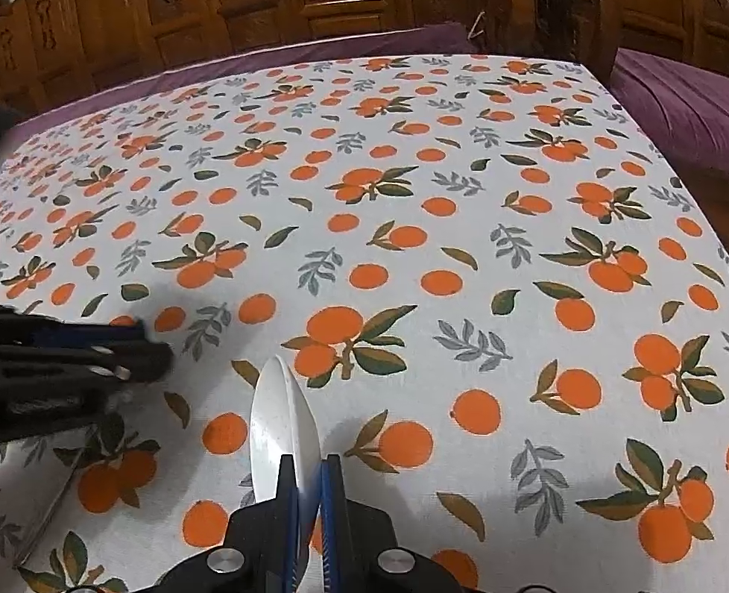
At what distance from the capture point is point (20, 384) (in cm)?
10.1

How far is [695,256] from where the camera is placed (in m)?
0.240

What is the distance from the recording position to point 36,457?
0.609ft

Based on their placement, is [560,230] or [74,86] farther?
[74,86]

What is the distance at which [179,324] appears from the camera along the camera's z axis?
9.47 inches

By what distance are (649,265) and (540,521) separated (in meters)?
0.171

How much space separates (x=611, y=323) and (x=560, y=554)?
4.72 inches

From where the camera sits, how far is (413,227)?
0.276 meters

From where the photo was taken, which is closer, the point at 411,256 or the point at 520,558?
the point at 520,558

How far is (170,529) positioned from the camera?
0.159 metres

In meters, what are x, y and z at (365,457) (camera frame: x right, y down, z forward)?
(0.001, 0.064, 0.177)

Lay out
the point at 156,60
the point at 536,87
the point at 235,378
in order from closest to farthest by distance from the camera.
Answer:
the point at 235,378
the point at 536,87
the point at 156,60

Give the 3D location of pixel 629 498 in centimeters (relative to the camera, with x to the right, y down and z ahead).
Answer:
(11.0, 7.6, 15.0)

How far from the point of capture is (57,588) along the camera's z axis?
0.449 ft

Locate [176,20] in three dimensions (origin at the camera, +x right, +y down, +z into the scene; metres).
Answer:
(-0.494, -0.805, 1.054)

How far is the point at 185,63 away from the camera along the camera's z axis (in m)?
1.123

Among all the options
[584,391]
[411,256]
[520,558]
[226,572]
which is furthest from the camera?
[411,256]

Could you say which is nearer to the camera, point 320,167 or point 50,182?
point 320,167

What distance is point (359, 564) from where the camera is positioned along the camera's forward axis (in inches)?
2.99

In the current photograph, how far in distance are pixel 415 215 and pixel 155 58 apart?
4.035ft

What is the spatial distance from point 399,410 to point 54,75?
162.3 centimetres

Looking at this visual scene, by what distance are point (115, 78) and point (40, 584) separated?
4.719 ft

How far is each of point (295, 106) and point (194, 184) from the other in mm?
150
